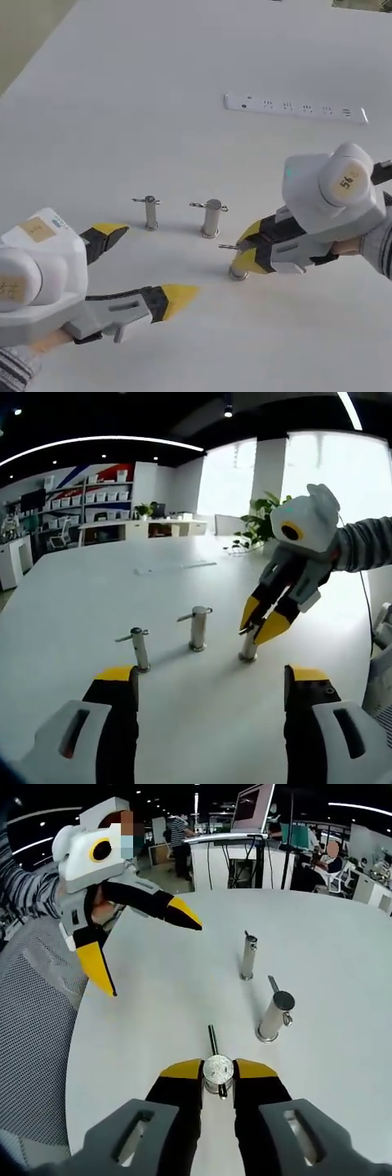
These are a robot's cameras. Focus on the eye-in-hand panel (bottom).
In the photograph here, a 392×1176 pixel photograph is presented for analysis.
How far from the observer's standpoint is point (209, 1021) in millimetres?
190

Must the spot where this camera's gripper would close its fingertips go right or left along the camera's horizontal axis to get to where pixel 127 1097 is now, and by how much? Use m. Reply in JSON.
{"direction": "left", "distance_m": 0.087}

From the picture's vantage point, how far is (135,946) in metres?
0.303

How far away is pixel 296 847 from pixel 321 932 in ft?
5.060

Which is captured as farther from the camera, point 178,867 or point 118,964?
point 178,867

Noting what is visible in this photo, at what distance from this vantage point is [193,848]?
1508mm

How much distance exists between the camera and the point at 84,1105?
5.04 inches

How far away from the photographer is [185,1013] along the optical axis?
0.657 ft

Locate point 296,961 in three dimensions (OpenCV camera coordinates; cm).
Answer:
(15.7, -3.0, 23.7)

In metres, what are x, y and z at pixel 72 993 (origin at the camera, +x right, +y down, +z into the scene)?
(-0.212, 0.021, 0.242)

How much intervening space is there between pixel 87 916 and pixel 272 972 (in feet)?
0.778

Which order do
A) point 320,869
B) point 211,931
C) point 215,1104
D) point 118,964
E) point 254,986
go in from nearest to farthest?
1. point 215,1104
2. point 254,986
3. point 118,964
4. point 211,931
5. point 320,869

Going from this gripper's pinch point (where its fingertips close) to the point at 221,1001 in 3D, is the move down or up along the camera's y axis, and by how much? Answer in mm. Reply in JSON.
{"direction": "up", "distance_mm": 39}

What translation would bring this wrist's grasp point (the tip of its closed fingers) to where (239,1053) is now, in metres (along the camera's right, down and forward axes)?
(0.030, 0.011, 0.038)

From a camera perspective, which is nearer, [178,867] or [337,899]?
[337,899]

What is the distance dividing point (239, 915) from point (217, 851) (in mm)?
1735

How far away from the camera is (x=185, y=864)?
2931 mm

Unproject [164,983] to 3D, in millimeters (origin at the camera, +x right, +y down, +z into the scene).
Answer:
(-43, 5, 235)

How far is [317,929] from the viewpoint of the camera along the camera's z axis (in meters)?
0.294

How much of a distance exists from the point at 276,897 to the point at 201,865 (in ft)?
5.460

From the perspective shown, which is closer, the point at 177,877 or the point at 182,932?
the point at 182,932

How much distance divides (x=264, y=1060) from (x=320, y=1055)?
0.068 metres

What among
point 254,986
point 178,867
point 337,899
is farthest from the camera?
point 178,867

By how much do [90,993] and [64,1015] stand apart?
0.206 feet

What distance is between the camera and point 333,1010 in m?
0.173

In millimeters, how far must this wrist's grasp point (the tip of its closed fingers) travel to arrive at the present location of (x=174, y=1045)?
64

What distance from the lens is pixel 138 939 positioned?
318 millimetres
